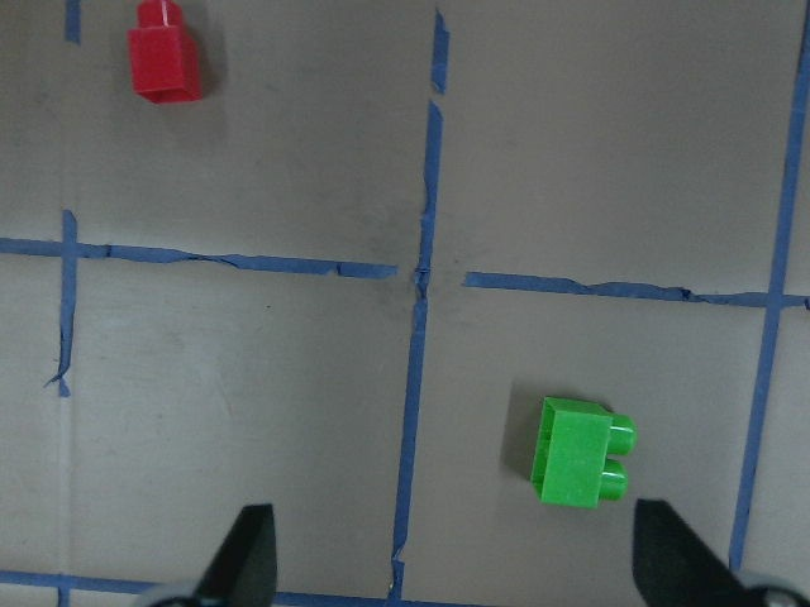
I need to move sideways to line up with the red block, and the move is 6.2 in left.
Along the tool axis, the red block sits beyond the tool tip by 8.2 in.
